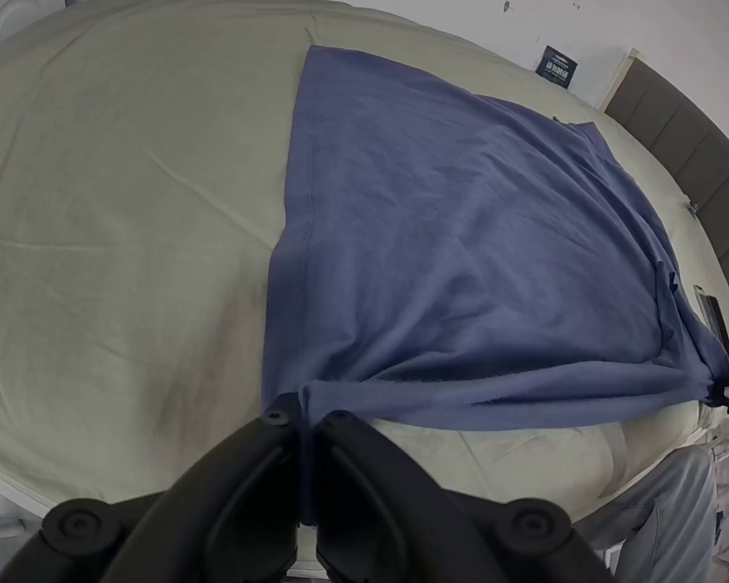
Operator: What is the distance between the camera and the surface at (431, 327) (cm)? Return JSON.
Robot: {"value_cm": 17.9}
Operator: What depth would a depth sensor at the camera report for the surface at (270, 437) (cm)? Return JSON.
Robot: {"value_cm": 8.1}
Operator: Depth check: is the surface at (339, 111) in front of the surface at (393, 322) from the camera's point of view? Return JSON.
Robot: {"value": false}
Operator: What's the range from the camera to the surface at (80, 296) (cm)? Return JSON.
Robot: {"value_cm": 12.6}
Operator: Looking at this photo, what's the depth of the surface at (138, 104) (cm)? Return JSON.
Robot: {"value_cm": 21.5}
